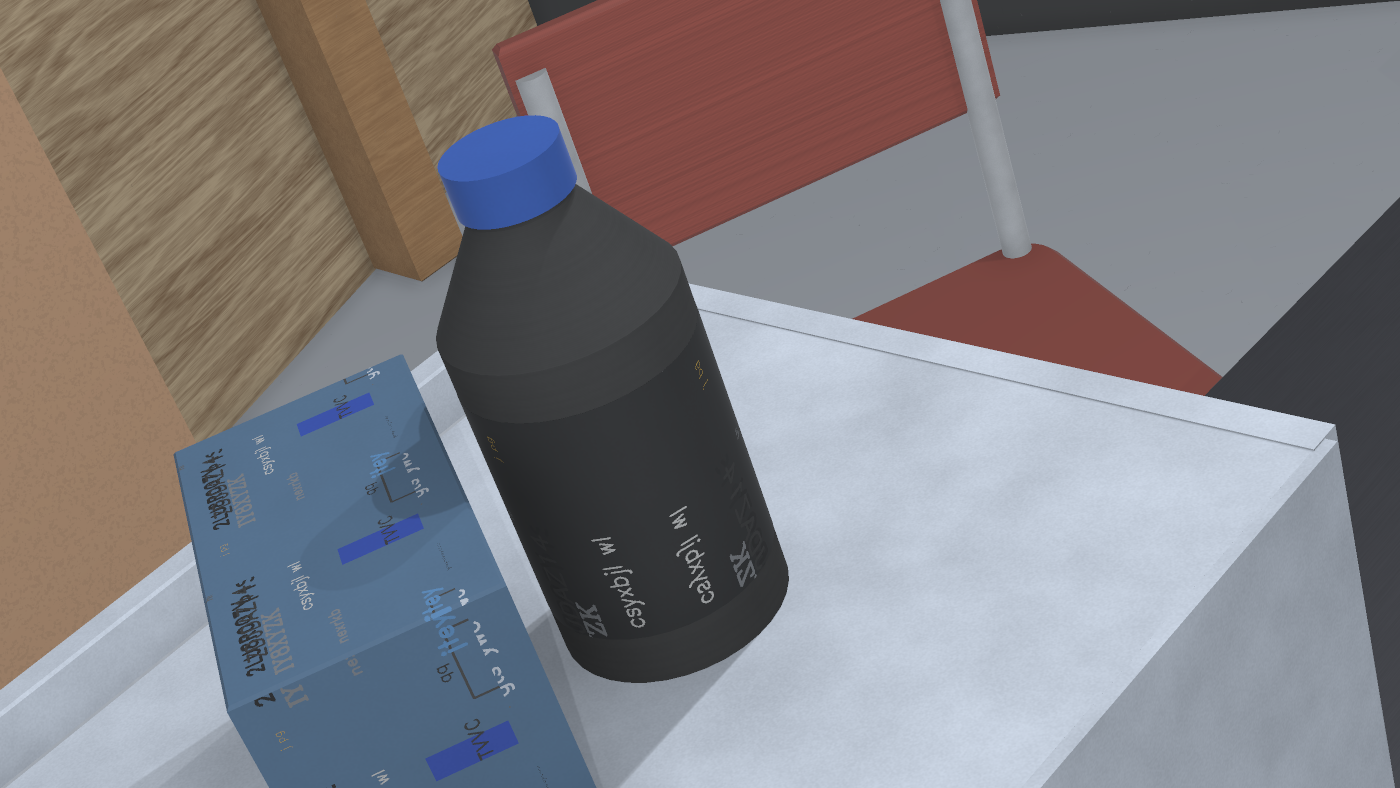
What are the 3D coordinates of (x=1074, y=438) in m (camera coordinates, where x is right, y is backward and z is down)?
(0.102, -0.568, 0.012)

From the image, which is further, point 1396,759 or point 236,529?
point 1396,759

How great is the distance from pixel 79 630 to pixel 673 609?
0.236 meters

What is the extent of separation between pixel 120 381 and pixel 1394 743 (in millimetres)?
1109

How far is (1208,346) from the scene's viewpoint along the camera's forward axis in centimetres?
257.9

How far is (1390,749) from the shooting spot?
0.795 m

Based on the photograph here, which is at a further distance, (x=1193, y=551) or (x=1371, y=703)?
(x=1371, y=703)

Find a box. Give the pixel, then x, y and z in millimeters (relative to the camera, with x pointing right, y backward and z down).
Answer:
[365, 602], at (-73, -459, 46)

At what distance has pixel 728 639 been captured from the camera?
1.749 ft

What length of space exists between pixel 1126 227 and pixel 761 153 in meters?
1.139

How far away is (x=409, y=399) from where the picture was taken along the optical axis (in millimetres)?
528

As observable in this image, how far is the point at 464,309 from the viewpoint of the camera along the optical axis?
1.622 ft

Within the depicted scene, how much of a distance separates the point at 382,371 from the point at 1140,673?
20.6 centimetres

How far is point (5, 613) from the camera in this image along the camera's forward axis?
1605mm

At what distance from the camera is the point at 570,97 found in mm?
1772

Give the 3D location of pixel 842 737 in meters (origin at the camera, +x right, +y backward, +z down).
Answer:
(0.034, -0.498, 0.082)

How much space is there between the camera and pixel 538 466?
1.645ft

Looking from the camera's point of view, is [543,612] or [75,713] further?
[75,713]
